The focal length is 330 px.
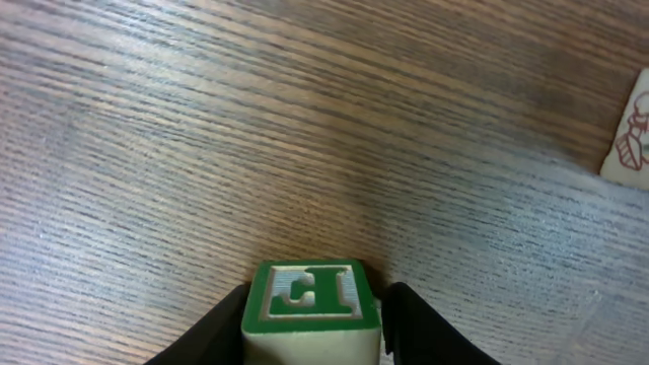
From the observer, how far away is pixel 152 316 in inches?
3.87

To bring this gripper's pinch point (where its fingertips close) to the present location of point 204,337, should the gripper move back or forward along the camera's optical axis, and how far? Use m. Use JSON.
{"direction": "back", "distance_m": 0.033}

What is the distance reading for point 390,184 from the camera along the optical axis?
9.2cm

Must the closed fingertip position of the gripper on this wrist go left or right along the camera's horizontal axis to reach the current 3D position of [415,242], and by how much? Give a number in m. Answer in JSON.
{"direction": "right", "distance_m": 0.027}

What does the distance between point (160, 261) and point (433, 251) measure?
80 mm

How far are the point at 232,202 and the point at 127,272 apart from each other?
0.038 meters

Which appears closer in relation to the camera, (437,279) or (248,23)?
(248,23)

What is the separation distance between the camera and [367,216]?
3.72 inches

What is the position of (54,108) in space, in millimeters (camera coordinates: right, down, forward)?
(-68, -19, 81)

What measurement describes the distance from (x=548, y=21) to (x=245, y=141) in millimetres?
84

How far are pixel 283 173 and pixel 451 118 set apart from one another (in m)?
0.048

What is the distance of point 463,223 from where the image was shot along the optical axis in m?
0.097

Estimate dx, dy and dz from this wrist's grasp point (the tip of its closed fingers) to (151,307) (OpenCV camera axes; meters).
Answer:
(-0.051, 0.003, 0.002)

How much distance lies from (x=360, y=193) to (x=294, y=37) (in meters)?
0.044

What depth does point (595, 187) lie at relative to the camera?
0.317 ft

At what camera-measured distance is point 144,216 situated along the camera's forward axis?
0.090 metres

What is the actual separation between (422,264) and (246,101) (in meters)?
0.069

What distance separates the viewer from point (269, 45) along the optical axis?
8.1cm

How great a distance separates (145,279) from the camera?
0.312ft

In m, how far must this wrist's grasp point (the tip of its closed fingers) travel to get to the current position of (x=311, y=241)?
0.017

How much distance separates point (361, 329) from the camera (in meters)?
0.071

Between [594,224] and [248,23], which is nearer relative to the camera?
[248,23]

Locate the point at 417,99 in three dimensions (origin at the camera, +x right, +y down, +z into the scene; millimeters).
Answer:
(24, -22, 87)

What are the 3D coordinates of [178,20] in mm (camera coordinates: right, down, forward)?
(-35, -39, 78)
